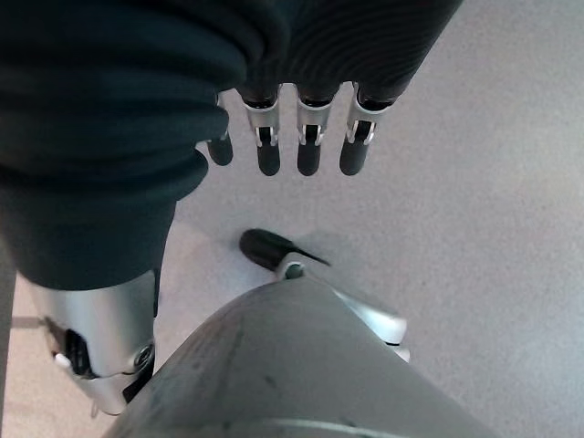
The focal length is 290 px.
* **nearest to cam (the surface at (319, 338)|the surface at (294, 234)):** the surface at (319, 338)
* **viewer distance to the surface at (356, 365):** 10.9 cm
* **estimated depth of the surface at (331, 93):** 13.6 cm
